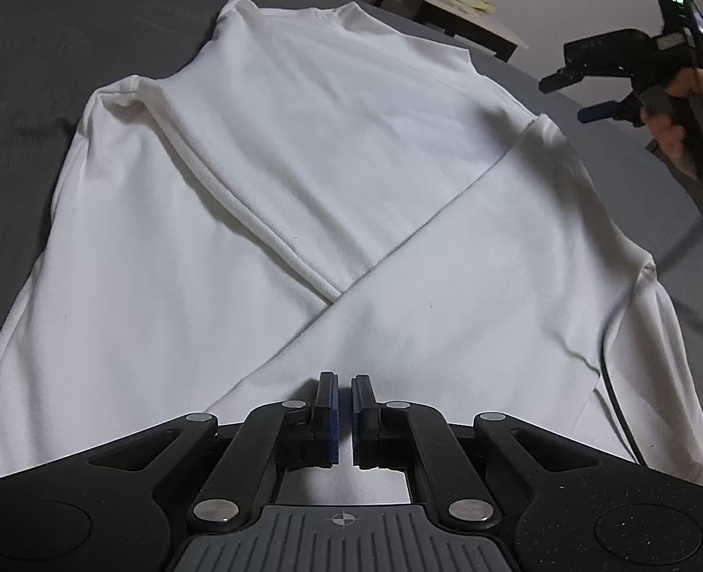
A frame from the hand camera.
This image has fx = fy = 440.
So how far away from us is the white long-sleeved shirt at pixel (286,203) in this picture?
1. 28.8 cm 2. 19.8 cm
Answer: 2
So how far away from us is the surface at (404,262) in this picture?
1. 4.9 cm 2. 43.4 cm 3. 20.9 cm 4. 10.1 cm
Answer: 3
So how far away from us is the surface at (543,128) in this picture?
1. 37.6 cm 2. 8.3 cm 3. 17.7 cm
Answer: 1
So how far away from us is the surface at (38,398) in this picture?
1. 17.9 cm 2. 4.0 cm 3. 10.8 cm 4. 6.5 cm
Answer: 3
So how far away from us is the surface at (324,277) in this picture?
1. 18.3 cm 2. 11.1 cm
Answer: 1
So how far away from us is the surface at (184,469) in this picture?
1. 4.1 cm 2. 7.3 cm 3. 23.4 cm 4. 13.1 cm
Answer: 2
